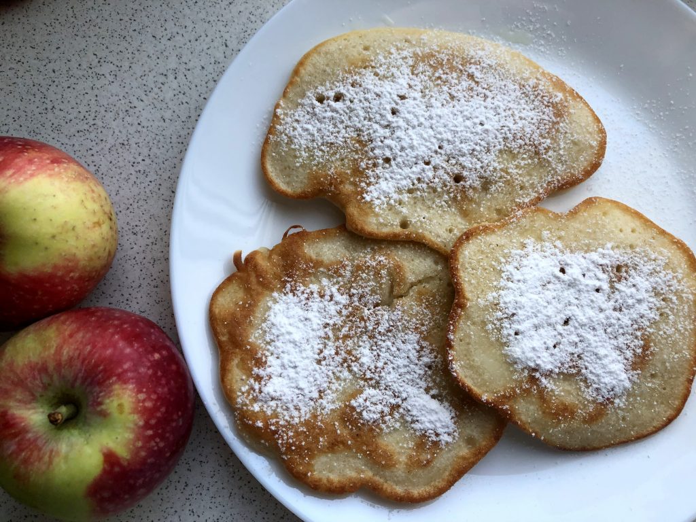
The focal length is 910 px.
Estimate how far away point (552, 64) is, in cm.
37.7
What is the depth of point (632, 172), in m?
0.373
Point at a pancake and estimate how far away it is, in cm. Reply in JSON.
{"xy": [428, 132], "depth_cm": 35.8}
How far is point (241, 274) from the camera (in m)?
0.366
